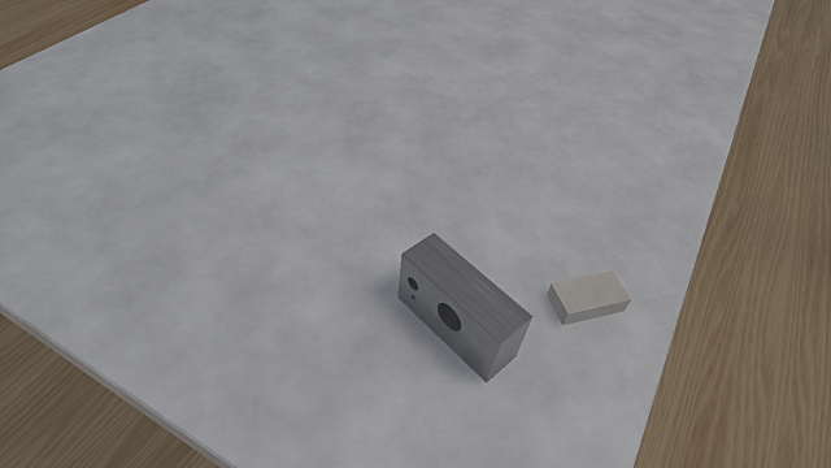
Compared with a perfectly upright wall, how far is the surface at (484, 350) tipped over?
About 0°

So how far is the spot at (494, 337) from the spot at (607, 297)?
About 14.6 cm

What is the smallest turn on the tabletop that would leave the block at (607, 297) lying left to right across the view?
About 17°

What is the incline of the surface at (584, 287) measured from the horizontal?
About 0°

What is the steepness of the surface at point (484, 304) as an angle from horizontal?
About 0°

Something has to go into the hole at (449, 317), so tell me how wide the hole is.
About 2.7 cm

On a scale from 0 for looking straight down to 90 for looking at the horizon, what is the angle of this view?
About 42°

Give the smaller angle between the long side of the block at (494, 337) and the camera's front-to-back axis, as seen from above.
About 47°

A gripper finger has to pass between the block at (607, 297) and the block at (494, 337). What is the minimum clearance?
About 5.7 cm

